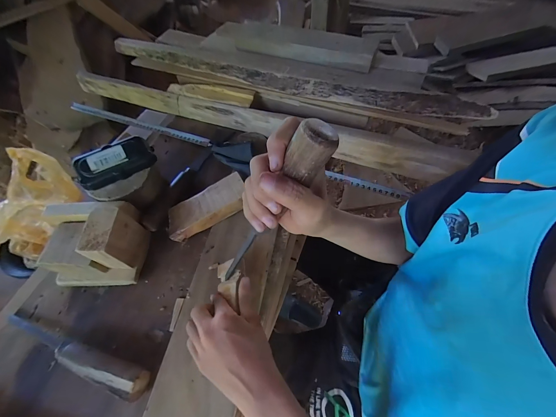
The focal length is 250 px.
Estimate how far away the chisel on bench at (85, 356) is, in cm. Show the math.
Endpoints: (9, 321), (145, 389)
Physical span ~ 19.2 cm
Apparent span = sqrt((145 - 9)**2 + (389 - 321)**2) = 152 px
Distance from the camera = focal length * physical span / apparent span = 250 * 19.2 / 152 = 31.6 cm
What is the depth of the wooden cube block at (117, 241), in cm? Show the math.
Endpoints: (84, 224), (147, 253)
Physical span ~ 9.8 cm
Apparent span = sqrt((147 - 84)**2 + (253 - 224)**2) = 69 px
Distance from the camera = focal length * physical span / apparent span = 250 * 9.8 / 69 = 35.5 cm
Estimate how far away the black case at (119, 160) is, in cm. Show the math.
Endpoints: (77, 178), (152, 150)
Physical span ~ 12.1 cm
Apparent span = sqrt((152 - 77)**2 + (178 - 150)**2) = 80 px
Distance from the camera = focal length * physical span / apparent span = 250 * 12.1 / 80 = 37.8 cm
